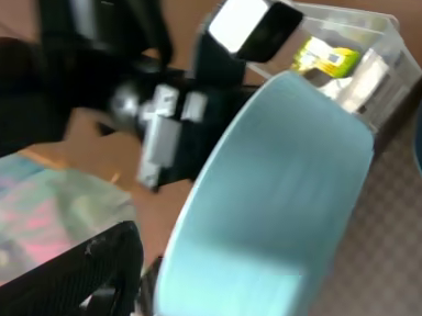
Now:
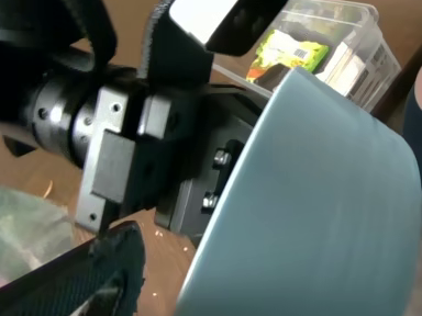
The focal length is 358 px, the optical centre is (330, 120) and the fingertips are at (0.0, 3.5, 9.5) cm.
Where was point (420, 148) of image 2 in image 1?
out of view
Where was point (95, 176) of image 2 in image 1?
[151, 148]
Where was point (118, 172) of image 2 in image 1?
[168, 146]
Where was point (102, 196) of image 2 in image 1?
[156, 163]
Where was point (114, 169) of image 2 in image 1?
[165, 144]
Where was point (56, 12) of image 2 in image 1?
[134, 30]
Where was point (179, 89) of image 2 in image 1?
[214, 87]
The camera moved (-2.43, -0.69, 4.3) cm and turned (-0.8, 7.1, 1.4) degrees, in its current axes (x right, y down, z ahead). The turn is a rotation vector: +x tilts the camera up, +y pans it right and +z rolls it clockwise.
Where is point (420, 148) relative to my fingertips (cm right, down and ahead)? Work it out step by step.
Match in image 1: out of view, so can't triangulate
Depth by eye ≈ 31.8 cm
Right of the camera = (x - centre x) · depth / focal length = (420 - 330) · 31.8 / 358 = 8.0 cm
Down from the camera = (y - centre y) · depth / focal length = (148 - 120) · 31.8 / 358 = 2.5 cm
From the fingertips = (right, down, depth) - fingertips = (8.0, 2.5, 31.8) - (0.0, 3.5, 9.5) = (8.0, -1.0, 22.3) cm
Between the fingers? no
